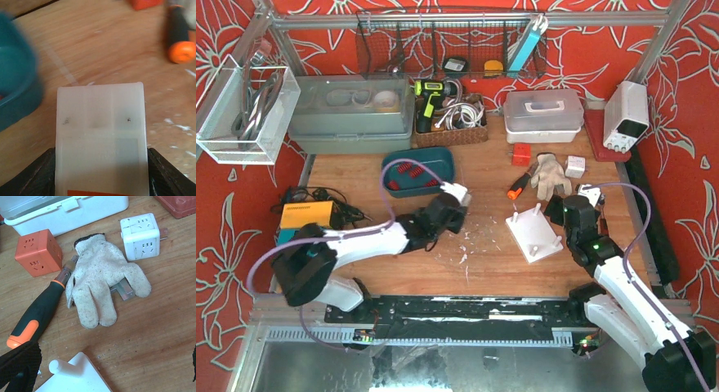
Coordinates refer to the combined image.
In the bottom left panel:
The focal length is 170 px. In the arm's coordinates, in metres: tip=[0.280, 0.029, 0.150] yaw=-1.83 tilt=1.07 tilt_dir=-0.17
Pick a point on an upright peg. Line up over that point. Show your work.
Upright peg: at (57, 366)
Spot straight below the gripper: (137, 378)
Gap right in the image ≈ -0.069 m
Gap up in the image ≈ 0.003 m
Image right, in the arm's axes = (cos(yaw), sin(yaw)) = (cos(-1.83), sin(-1.83)) = (-0.256, -0.967)
Image up, in the arm's axes = (-sin(yaw), cos(yaw)) = (0.967, -0.256)
Move = gap right × image right + gap up × image up = -0.069 × (-0.256, -0.967) + 0.003 × (0.967, -0.256) = (0.021, 0.066) m
Target = tip + move = (0.280, 0.029) + (0.021, 0.066) = (0.301, 0.095) m
Distance to move = √(0.021² + 0.066²) = 0.069 m
Lined up before moving (within 0.02 m)? 0.069 ≥ 0.02, so no
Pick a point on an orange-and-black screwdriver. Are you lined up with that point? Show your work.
Orange-and-black screwdriver: at (33, 317)
Spot straight below the gripper: (137, 378)
Gap right in the image ≈ -0.140 m
Gap up in the image ≈ 0.077 m
Image right, in the arm's axes = (cos(yaw), sin(yaw)) = (cos(-1.83), sin(-1.83)) = (-0.256, -0.967)
Image up, in the arm's axes = (-sin(yaw), cos(yaw)) = (0.967, -0.256)
Move = gap right × image right + gap up × image up = -0.140 × (-0.256, -0.967) + 0.077 × (0.967, -0.256) = (0.110, 0.116) m
Target = tip + move = (0.280, 0.029) + (0.110, 0.116) = (0.390, 0.145) m
Distance to move = √(0.110² + 0.116²) = 0.160 m
Lined up (within 0.02 m)? 0.160 ≥ 0.02, so no
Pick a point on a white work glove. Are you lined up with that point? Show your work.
White work glove: at (99, 277)
Spot straight below the gripper: (137, 378)
Gap right in the image ≈ -0.044 m
Gap up in the image ≈ 0.129 m
Image right, in the arm's axes = (cos(yaw), sin(yaw)) = (cos(-1.83), sin(-1.83)) = (-0.256, -0.967)
Image up, in the arm's axes = (-sin(yaw), cos(yaw)) = (0.967, -0.256)
Move = gap right × image right + gap up × image up = -0.044 × (-0.256, -0.967) + 0.129 × (0.967, -0.256) = (0.136, 0.010) m
Target = tip + move = (0.280, 0.029) + (0.136, 0.010) = (0.416, 0.039) m
Distance to move = √(0.136² + 0.010²) = 0.136 m
Lined up (within 0.02 m)? 0.136 ≥ 0.02, so no
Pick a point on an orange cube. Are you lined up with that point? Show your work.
Orange cube: at (38, 251)
Spot straight below the gripper: (137, 378)
Gap right in the image ≈ -0.149 m
Gap up in the image ≈ 0.186 m
Image right, in the arm's axes = (cos(yaw), sin(yaw)) = (cos(-1.83), sin(-1.83)) = (-0.256, -0.967)
Image up, in the arm's axes = (-sin(yaw), cos(yaw)) = (0.967, -0.256)
Move = gap right × image right + gap up × image up = -0.149 × (-0.256, -0.967) + 0.186 × (0.967, -0.256) = (0.218, 0.096) m
Target = tip + move = (0.280, 0.029) + (0.218, 0.096) = (0.498, 0.125) m
Distance to move = √(0.218² + 0.096²) = 0.238 m
Lined up (within 0.02 m)? 0.238 ≥ 0.02, so no
